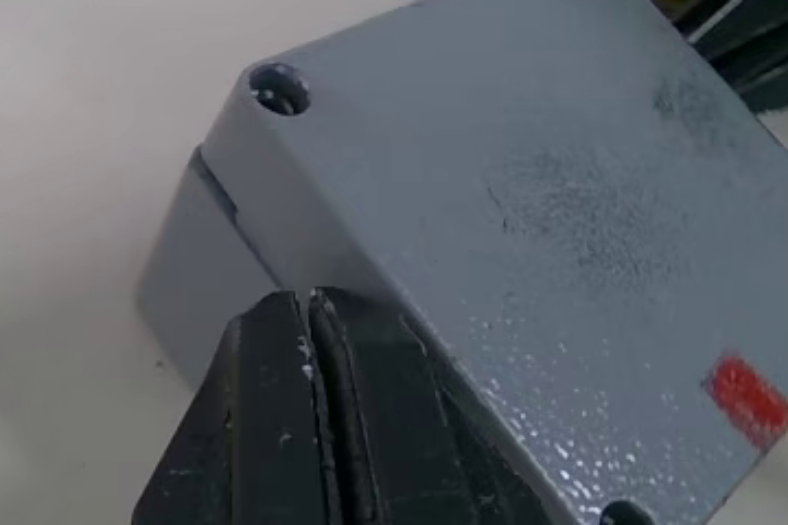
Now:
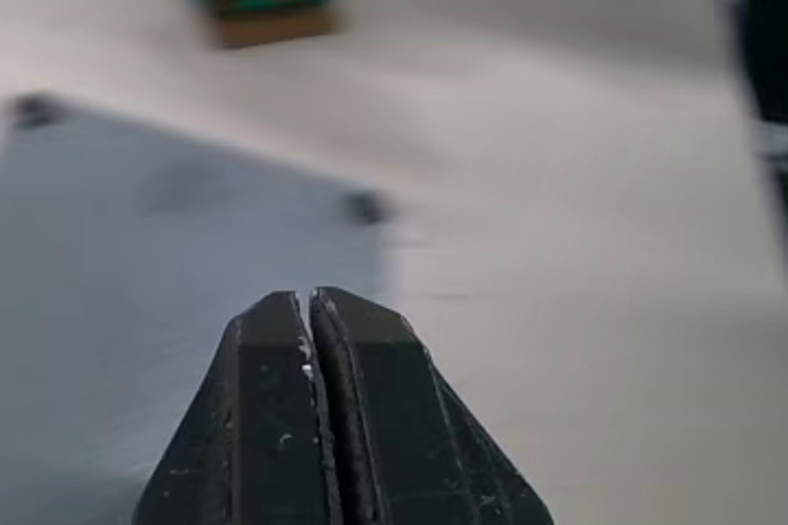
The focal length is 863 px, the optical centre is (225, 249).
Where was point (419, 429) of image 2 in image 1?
on the gripper
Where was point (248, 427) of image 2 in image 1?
on the gripper
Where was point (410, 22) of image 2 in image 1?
hidden
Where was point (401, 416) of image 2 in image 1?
on the gripper
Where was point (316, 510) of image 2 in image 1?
on the gripper
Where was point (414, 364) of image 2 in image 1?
on the gripper
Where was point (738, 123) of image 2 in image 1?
out of view
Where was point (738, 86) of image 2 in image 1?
out of view
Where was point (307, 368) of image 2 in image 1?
on the gripper
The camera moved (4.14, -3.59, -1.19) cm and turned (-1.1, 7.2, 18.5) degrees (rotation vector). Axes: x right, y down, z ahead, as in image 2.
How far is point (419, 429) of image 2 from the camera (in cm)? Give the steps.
In image 1: it moves with the camera, so can't triangulate
Estimated depth ≈ 6.7 cm
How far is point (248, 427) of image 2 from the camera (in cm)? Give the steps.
In image 1: it moves with the camera, so can't triangulate
Estimated depth ≈ 6.8 cm
